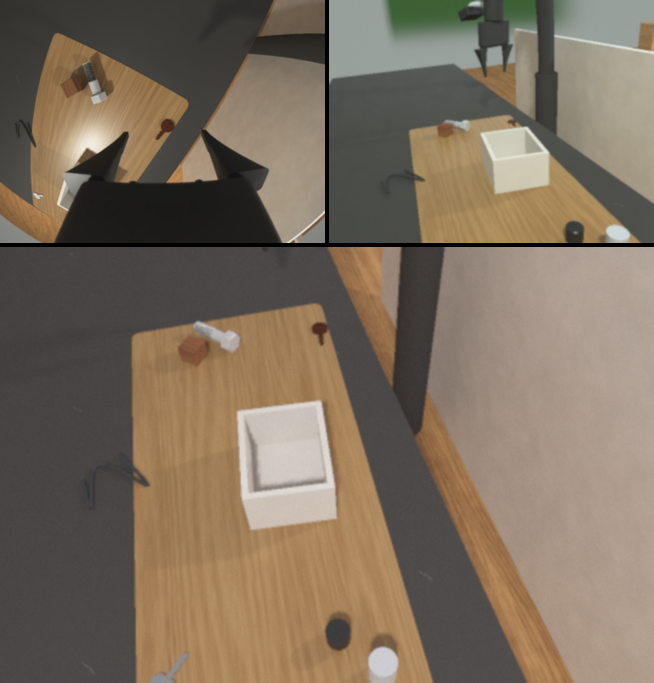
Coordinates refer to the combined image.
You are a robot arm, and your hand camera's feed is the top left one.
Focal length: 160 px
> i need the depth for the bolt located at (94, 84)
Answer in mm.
240 millimetres
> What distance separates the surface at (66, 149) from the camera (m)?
0.317 metres
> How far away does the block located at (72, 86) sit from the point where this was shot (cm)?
23.4 centimetres
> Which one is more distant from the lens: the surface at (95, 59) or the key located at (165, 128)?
the key located at (165, 128)
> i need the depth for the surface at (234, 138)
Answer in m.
0.747 metres
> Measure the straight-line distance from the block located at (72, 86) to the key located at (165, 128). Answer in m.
0.173 metres
